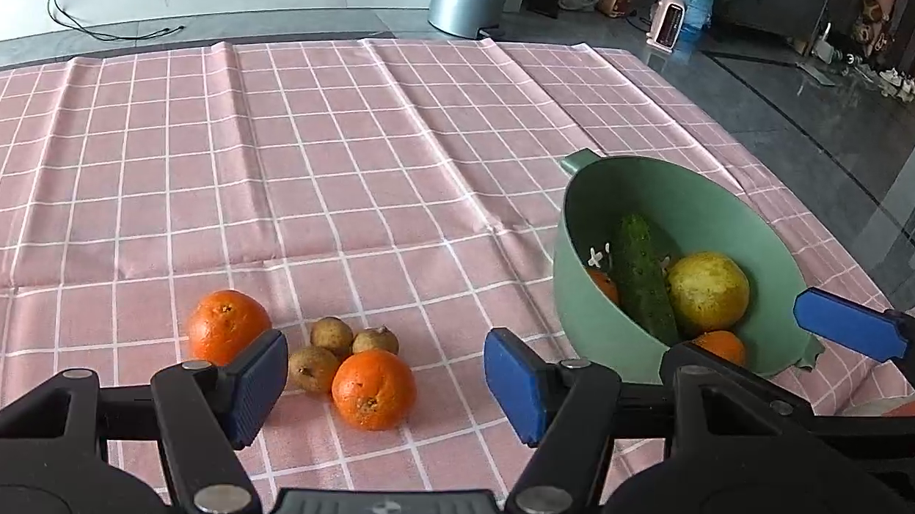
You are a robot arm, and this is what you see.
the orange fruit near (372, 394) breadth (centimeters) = 4.2
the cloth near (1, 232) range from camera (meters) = 0.338
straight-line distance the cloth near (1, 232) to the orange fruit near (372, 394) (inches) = 11.9
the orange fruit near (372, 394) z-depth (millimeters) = 261
